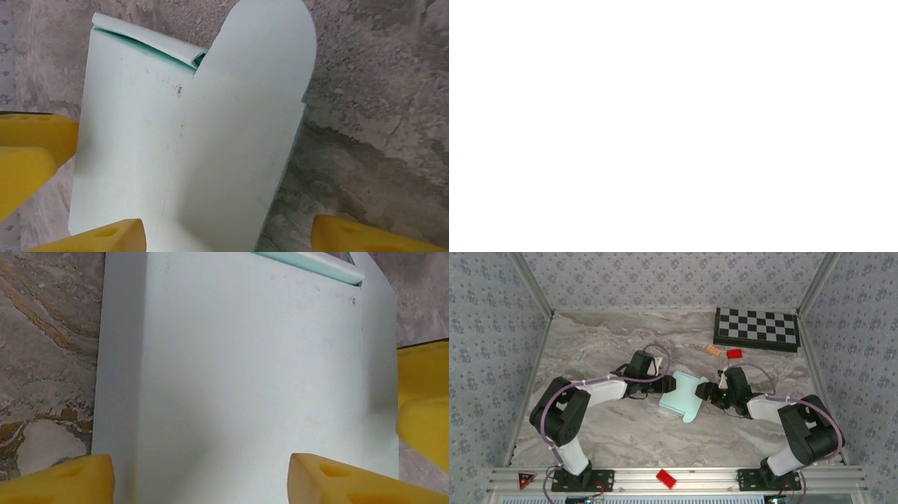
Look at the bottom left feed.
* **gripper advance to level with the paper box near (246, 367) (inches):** 1.3
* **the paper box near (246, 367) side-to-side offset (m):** right 0.015
